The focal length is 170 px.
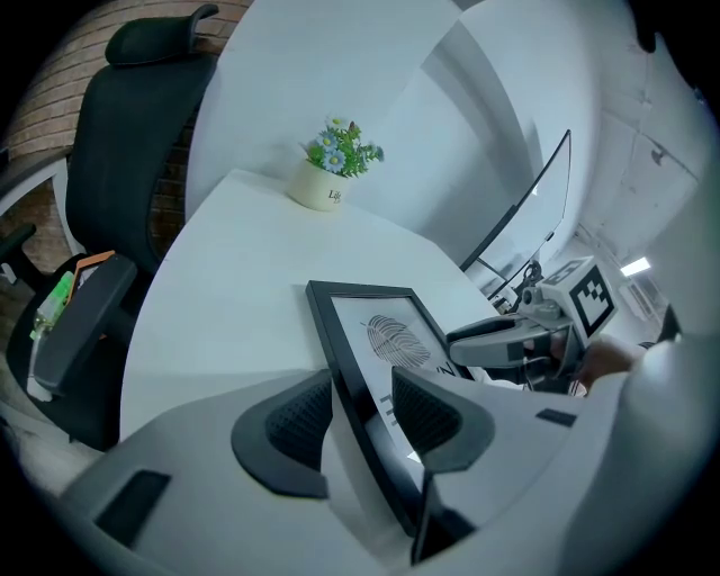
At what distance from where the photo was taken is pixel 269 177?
33.5 centimetres

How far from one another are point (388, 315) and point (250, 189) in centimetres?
31.1

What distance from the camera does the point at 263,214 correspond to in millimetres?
209

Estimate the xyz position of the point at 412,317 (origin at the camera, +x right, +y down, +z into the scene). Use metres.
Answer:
(0.060, 0.038, 0.199)

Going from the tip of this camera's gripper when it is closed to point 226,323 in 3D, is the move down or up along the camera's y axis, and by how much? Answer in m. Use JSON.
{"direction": "up", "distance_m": 0.029}

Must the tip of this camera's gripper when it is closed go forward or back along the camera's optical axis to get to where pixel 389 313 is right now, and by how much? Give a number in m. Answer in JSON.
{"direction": "forward", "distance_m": 0.073}

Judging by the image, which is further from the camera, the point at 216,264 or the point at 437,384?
the point at 216,264

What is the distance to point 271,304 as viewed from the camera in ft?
0.407

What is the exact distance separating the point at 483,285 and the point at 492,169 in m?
1.715

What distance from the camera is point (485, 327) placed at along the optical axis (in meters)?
0.193

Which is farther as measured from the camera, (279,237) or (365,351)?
(279,237)

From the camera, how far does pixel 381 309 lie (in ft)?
0.592

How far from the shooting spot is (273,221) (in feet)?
0.690

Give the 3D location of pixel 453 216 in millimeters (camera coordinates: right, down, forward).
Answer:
(563, -430, 931)

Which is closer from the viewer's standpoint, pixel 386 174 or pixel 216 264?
pixel 216 264

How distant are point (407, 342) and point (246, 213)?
255 mm

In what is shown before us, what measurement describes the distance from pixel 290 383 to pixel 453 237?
1.267m

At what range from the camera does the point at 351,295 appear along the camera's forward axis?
0.168 meters

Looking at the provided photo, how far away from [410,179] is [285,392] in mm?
840

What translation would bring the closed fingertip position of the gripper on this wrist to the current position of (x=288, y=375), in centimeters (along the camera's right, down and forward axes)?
(-5.4, 0.3, -1.5)

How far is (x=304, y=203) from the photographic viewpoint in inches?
11.59

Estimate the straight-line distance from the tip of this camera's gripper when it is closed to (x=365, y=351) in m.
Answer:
0.020

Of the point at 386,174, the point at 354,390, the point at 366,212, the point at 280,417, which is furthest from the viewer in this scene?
the point at 386,174

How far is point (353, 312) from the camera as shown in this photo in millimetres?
155

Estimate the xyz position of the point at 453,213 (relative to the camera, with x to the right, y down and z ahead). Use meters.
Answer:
(0.552, -0.442, 0.909)

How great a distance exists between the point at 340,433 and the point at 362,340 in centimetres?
7.1

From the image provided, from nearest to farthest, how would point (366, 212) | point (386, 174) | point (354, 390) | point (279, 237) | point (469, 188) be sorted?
point (354, 390), point (279, 237), point (366, 212), point (386, 174), point (469, 188)
